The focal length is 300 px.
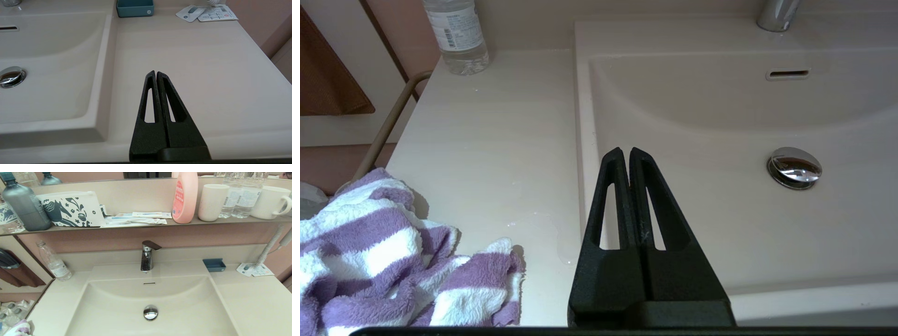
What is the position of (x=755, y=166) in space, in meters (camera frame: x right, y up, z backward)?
(0.228, 0.009, -0.441)

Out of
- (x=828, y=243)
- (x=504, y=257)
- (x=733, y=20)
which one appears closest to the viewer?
(x=504, y=257)

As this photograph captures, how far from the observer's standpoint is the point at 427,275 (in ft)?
0.760

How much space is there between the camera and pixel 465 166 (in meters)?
0.352

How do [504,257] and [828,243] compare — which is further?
[828,243]

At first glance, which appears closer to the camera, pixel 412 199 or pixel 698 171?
pixel 412 199

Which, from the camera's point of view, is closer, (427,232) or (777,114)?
(427,232)

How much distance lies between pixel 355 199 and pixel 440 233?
0.252 ft

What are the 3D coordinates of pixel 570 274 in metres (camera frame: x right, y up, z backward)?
(-0.025, -0.091, -0.273)

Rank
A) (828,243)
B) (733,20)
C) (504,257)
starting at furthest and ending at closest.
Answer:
(733,20), (828,243), (504,257)

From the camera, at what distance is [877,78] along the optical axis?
0.449m

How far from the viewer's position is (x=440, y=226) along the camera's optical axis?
10.95 inches

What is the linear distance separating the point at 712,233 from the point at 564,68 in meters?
0.330

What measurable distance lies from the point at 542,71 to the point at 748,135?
339 mm

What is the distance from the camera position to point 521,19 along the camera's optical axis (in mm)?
477

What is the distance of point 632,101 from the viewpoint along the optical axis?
0.448 meters

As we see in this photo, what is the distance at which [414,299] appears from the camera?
0.701 ft

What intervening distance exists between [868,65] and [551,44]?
1.579ft

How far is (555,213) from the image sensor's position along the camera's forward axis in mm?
314

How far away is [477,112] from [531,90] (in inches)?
3.31

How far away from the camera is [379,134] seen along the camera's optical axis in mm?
417

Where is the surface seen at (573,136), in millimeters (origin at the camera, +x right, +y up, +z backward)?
(-33, 47, -389)

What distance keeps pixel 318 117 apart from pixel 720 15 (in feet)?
2.511
